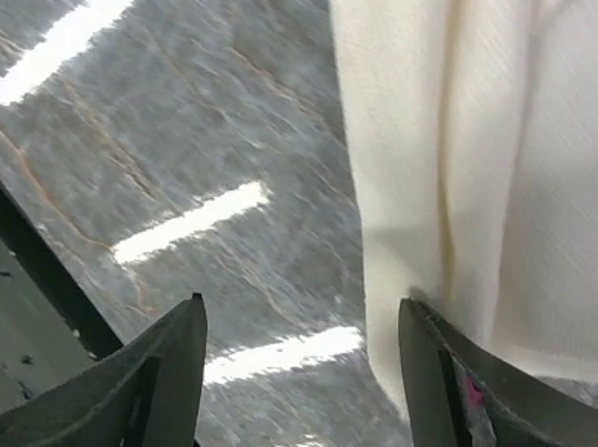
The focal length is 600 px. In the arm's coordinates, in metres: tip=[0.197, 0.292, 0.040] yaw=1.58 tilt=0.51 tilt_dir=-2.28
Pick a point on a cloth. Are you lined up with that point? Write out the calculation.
Cloth: at (569, 37)
Going straight down, the gripper lands at: (343, 252)
Offset right in the image ≈ 0.048 m
Offset up in the image ≈ 0.066 m
Image right, in the arm's axes = (cos(yaw), sin(yaw)) = (cos(1.58), sin(1.58)) = (-0.009, 1.000)
Image up, in the arm's axes = (-sin(yaw), cos(yaw)) = (-1.000, -0.009)
Move = offset right × image right + offset up × image up = 0.048 × (-0.009, 1.000) + 0.066 × (-1.000, -0.009) = (-0.066, 0.047) m
Goal = tip + move = (0.197, 0.292) + (-0.066, 0.047) = (0.131, 0.339) m
Length of the move = √((-0.066)² + 0.047²) = 0.081 m
Lined up (within 0.02 m)? 0.081 ≥ 0.02, so no
